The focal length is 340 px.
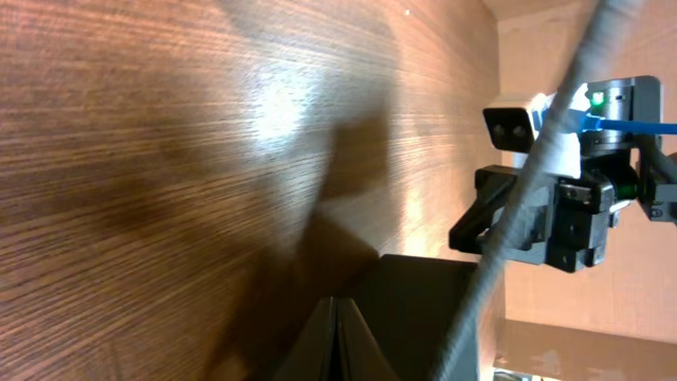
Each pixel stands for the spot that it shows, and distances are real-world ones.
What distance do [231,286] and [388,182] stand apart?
187 mm

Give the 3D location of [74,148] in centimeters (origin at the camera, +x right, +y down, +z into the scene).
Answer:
(-9.0, -1.5, 11.6)

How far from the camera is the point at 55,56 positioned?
0.112 meters

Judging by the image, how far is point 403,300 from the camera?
8.88 inches

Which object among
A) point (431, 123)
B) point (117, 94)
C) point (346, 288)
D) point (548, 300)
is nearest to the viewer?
point (117, 94)

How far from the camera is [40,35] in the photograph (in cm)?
10.9

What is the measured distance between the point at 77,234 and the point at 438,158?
1.295ft

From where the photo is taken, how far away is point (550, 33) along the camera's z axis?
0.775 meters

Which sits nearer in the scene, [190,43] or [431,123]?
[190,43]

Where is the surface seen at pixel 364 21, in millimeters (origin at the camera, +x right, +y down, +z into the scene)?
(21, -140, 283)

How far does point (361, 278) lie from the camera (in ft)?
0.892

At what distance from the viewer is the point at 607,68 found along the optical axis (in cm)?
71.2

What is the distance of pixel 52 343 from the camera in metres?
0.110

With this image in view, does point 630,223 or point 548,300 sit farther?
point 548,300

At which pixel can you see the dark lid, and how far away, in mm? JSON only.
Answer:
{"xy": [424, 311], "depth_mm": 207}

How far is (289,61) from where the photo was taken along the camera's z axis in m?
0.206

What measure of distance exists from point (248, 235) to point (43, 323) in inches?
3.43

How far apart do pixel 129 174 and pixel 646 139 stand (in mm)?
366
